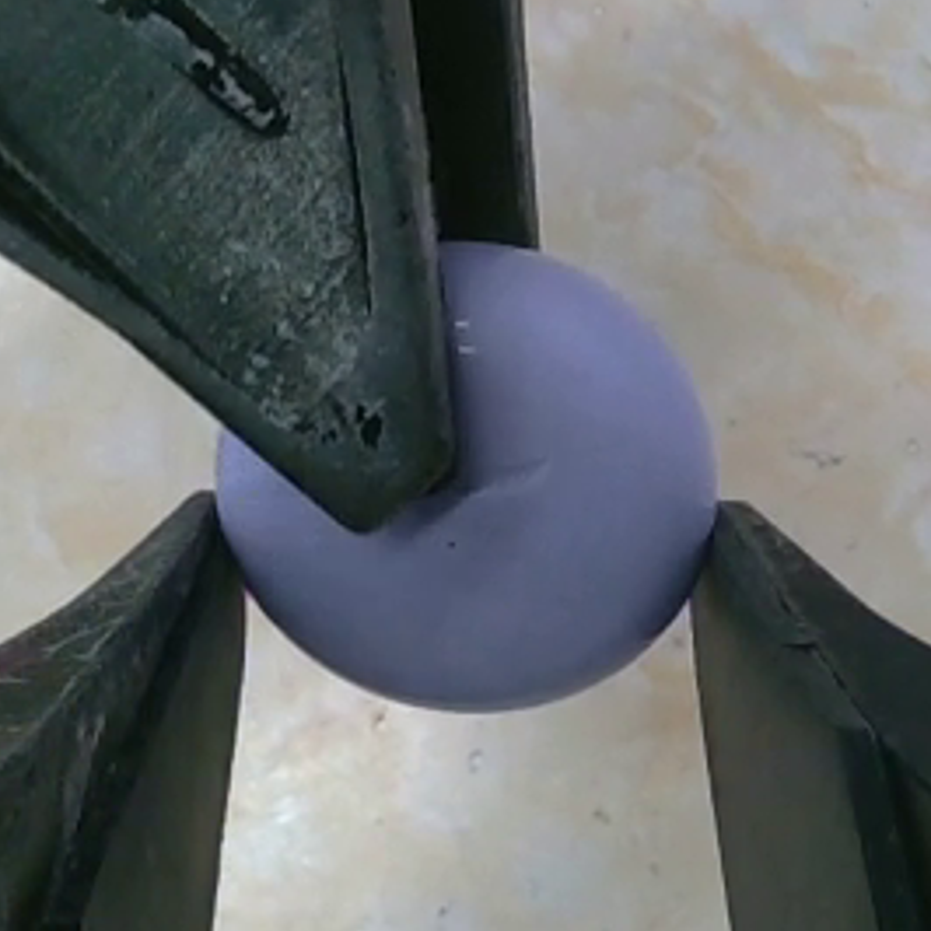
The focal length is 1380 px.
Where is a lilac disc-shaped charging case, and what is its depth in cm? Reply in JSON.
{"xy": [526, 505], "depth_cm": 12.5}
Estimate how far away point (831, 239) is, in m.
0.317
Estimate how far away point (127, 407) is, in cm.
31.5
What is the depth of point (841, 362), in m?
0.309
